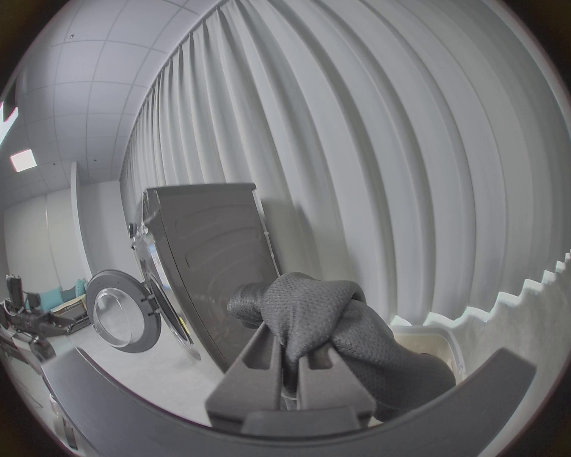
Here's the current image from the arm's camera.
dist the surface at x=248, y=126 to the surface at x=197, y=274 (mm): 746
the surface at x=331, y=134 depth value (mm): 588
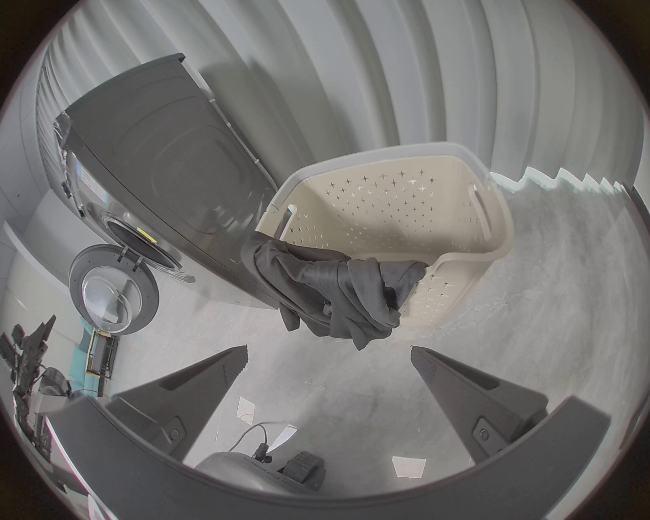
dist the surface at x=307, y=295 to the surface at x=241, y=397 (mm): 566
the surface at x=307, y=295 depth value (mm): 298
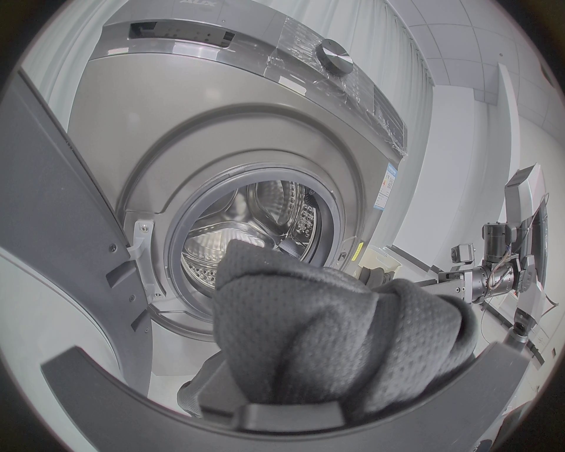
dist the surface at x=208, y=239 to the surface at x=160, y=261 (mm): 357
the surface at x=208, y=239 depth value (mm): 526
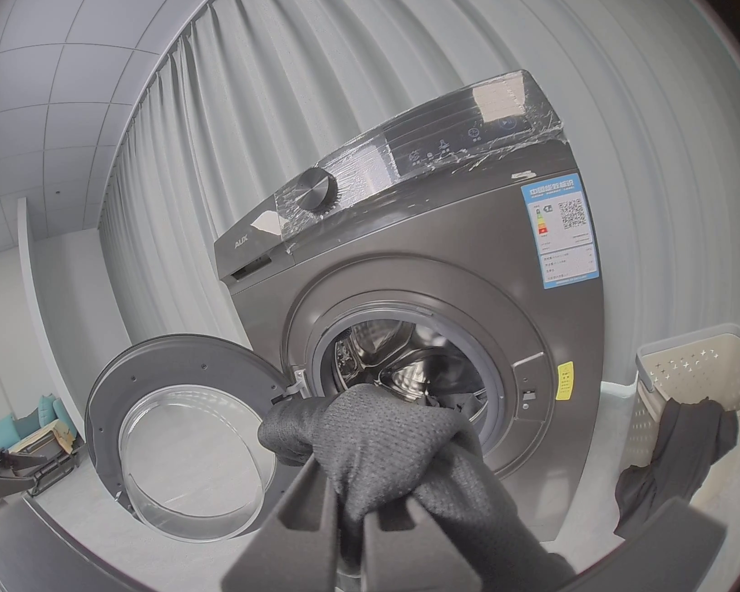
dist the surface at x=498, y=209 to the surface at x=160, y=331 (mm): 2720
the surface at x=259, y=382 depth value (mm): 381
